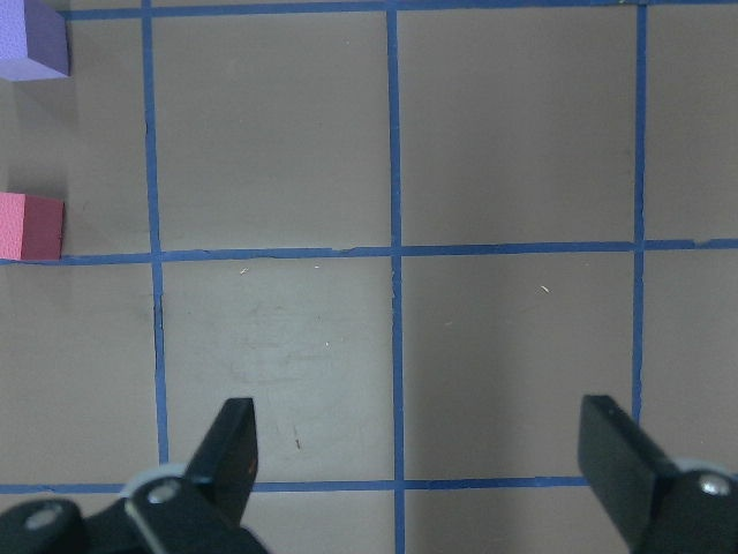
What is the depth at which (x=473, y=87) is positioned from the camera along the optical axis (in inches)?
20.56

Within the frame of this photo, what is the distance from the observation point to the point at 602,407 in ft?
0.433

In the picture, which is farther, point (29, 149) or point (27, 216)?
point (29, 149)

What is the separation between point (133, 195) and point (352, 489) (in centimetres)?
36.8

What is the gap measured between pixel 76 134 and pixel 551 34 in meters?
0.474

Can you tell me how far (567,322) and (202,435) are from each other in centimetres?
38.5

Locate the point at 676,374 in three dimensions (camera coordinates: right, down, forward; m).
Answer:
(0.298, 0.099, 0.538)

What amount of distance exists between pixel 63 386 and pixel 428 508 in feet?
1.282

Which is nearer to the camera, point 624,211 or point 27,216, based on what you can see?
point 27,216

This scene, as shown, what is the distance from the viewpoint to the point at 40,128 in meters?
0.529

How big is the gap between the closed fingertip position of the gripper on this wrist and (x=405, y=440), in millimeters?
407

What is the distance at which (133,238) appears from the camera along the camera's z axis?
0.535 meters

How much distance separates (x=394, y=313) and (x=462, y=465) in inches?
6.70

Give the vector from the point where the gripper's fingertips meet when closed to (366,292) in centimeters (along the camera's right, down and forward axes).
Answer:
(-2.4, -2.2, 37.7)

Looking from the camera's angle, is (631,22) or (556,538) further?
(556,538)

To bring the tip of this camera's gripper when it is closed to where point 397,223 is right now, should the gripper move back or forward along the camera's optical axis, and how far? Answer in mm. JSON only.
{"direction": "forward", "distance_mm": 372}

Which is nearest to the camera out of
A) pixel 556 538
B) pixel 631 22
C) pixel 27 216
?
pixel 27 216

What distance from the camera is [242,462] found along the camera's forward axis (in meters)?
0.128

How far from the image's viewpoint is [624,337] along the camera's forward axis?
536 mm

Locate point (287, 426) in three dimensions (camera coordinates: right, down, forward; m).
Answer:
(-0.092, 0.153, 0.546)

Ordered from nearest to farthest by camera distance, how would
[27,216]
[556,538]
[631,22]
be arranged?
[27,216] < [631,22] < [556,538]

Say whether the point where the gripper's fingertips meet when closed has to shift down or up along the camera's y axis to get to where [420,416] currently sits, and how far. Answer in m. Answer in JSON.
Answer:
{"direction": "down", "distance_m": 0.103}

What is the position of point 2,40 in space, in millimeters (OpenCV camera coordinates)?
(-324, -203, 462)

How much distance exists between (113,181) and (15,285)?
0.145 metres

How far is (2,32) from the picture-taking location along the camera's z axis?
46.1cm

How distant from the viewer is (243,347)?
0.541 m

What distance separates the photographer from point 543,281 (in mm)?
533
